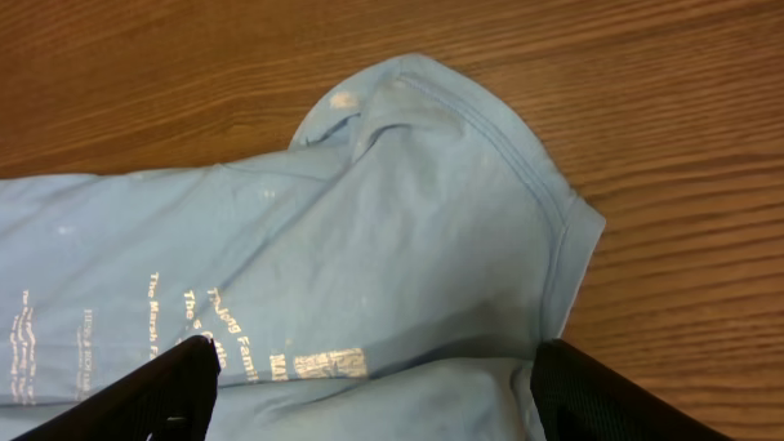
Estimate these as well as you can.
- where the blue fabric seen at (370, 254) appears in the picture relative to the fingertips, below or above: above
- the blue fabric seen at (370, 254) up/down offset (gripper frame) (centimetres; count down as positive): 8
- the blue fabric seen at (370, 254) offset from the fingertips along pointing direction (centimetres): 17
